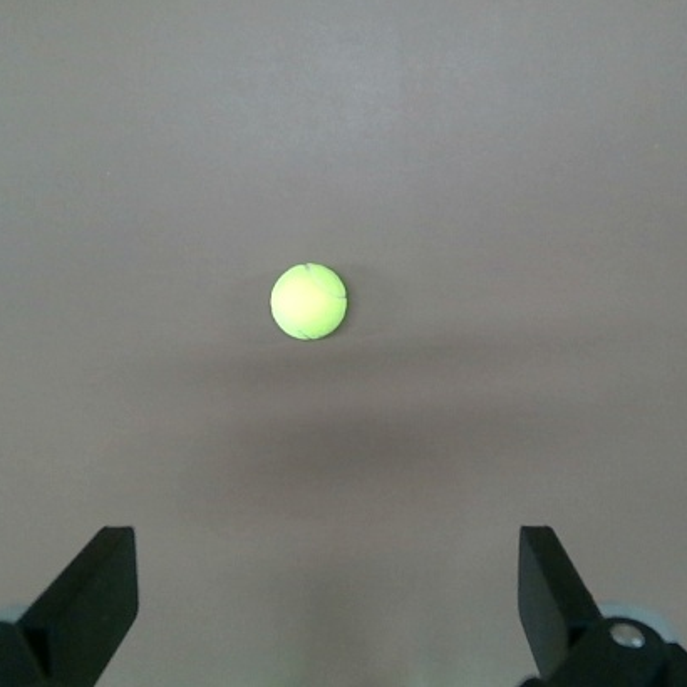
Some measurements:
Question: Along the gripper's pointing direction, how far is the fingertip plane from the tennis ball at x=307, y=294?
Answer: 39.0 centimeters

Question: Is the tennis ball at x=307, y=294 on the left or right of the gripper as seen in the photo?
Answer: left

